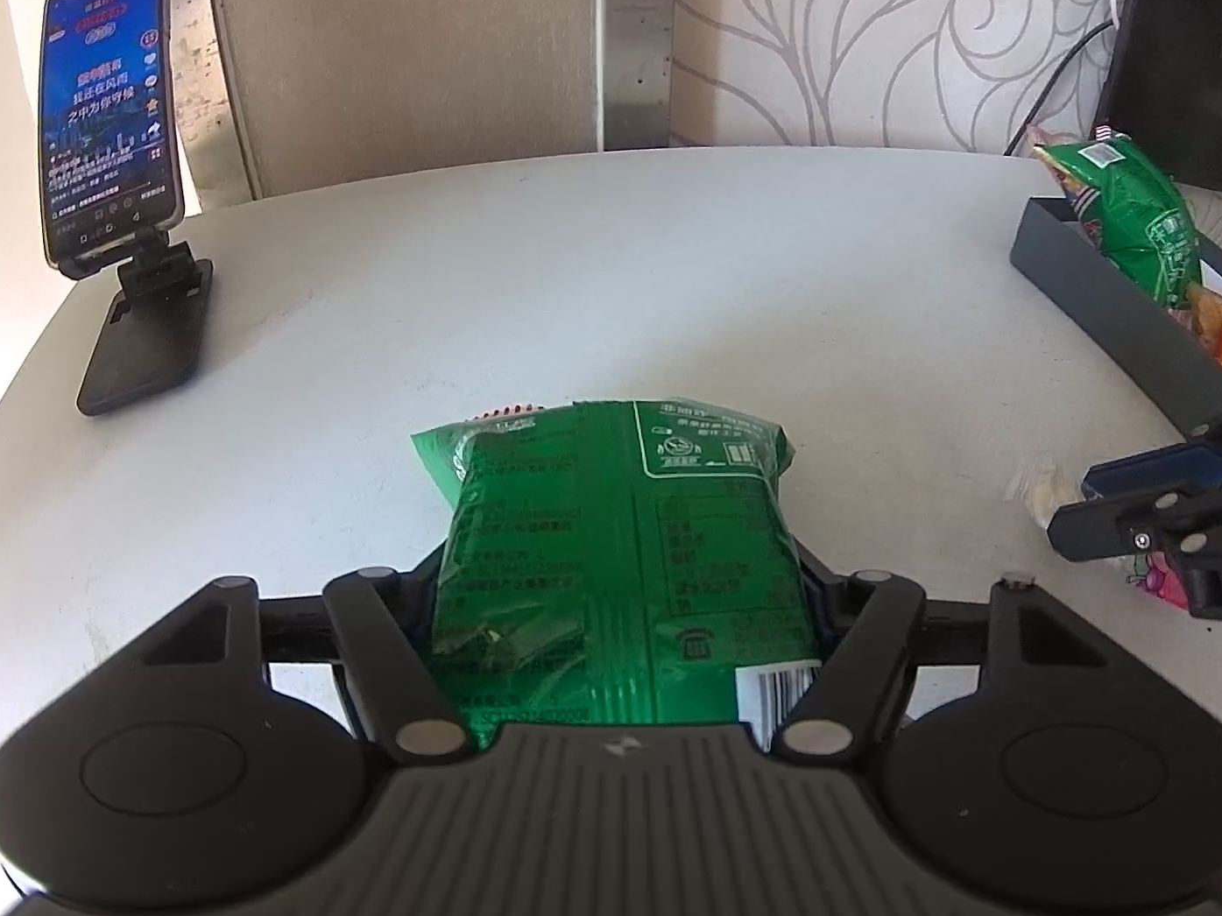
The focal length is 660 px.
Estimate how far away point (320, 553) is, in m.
0.184
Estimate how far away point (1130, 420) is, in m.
0.232
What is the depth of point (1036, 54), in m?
0.523
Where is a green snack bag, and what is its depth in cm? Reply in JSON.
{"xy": [619, 542], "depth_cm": 10.7}
